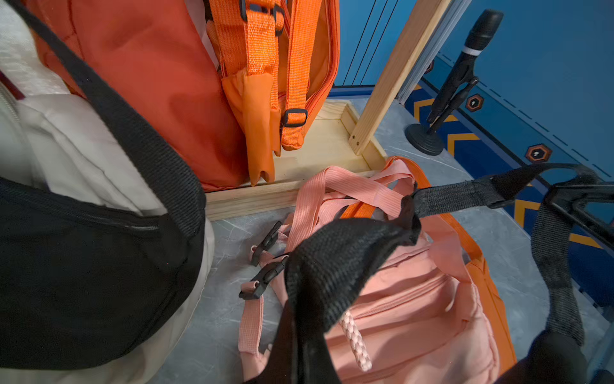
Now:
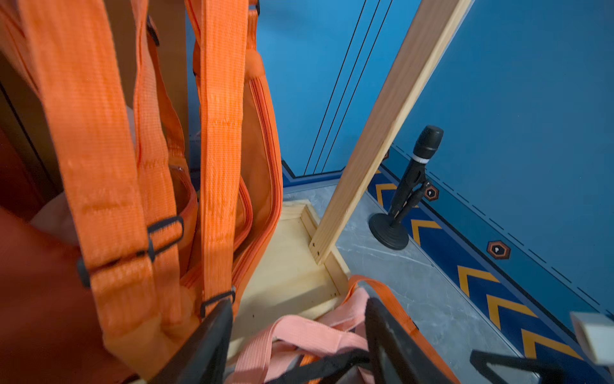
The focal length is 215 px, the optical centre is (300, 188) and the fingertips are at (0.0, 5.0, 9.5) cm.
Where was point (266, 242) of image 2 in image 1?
[322, 97]
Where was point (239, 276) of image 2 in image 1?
[307, 111]
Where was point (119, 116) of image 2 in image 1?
out of view
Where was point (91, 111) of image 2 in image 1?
out of view
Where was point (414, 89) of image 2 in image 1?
out of view
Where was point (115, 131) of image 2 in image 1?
out of view
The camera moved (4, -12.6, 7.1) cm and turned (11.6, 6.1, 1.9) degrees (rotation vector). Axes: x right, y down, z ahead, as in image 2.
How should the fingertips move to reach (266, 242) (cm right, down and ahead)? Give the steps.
Same point in image 1: (322, 97)
Lens distortion: small, but non-square pixels can throw off triangulation
Depth by eye ≈ 27.2 cm
Right of the camera ≈ -4.4 cm
Down from the camera ≈ 6.4 cm
Offset = (right, down, depth) − fingertips = (-4.4, 6.4, 27.2) − (0.0, 5.0, 9.5) = (-4.4, 1.4, 17.7) cm
Between the fingers? no
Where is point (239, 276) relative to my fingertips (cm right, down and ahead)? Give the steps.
Same point in image 1: (307, 111)
Lens distortion: small, but non-square pixels can throw off triangulation
Depth by eye ≈ 24.5 cm
Right of the camera ≈ -7.0 cm
Down from the camera ≈ 9.4 cm
Offset = (right, down, depth) − fingertips = (-7.0, 9.4, 24.5) − (0.0, 5.0, 9.5) = (-7.0, 4.4, 15.0) cm
Between the fingers? no
